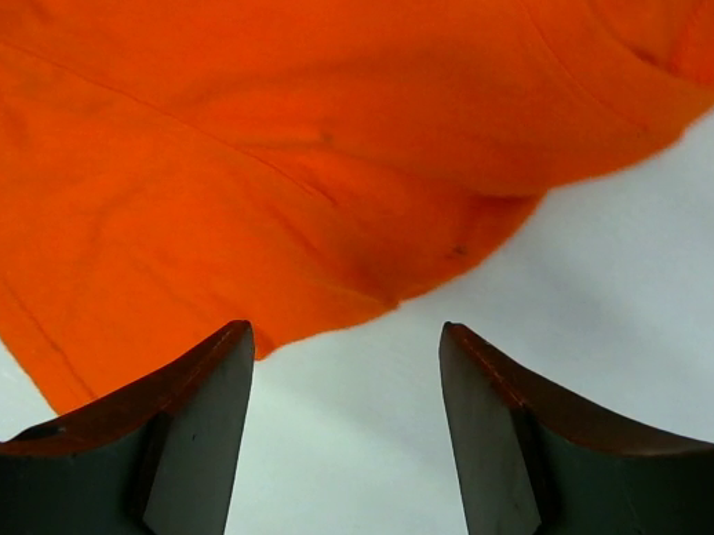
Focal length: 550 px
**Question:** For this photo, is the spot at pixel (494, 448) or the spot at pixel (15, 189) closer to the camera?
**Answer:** the spot at pixel (494, 448)

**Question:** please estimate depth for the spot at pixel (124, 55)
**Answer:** roughly 17.7 centimeters

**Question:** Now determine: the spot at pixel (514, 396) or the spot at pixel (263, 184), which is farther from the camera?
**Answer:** the spot at pixel (263, 184)

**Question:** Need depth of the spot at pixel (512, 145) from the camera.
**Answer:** roughly 18.3 centimeters

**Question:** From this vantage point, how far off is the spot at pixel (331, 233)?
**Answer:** roughly 20.1 centimeters

